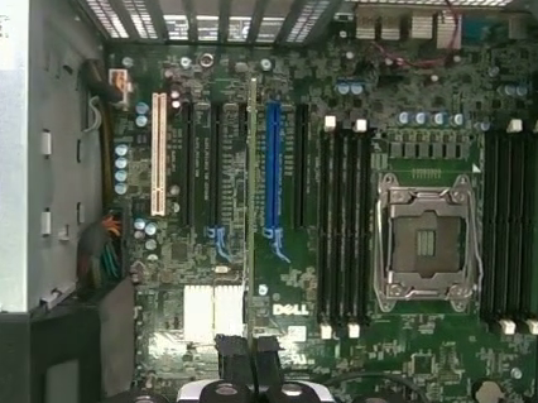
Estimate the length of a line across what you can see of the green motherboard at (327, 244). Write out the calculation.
Real span ≈ 24.9 cm
Edge pixels: (327, 42), (327, 378)
Span in pixels = 378 - 42 = 336 px
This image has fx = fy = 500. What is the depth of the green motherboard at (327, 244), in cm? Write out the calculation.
Depth = focal length * real span / span in pixels = 500 * 24.9 / 336 = 37.1 cm
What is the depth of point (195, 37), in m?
0.348
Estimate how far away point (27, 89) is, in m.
0.216
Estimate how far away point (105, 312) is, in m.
0.263
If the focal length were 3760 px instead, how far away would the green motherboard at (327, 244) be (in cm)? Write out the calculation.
Depth = focal length * real span / span in pixels = 3760 * 24.9 / 336 = 278.6 cm
